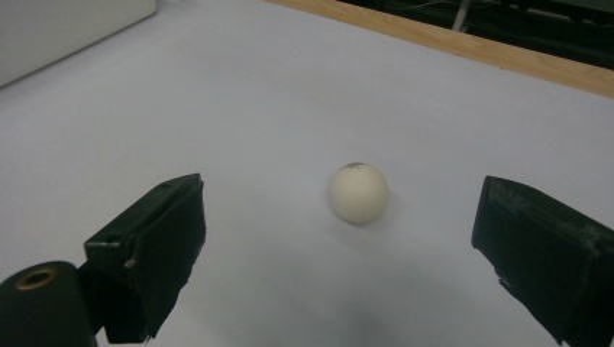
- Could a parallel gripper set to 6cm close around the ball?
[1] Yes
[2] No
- [1]
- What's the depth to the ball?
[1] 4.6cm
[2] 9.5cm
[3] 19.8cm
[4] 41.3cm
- [3]
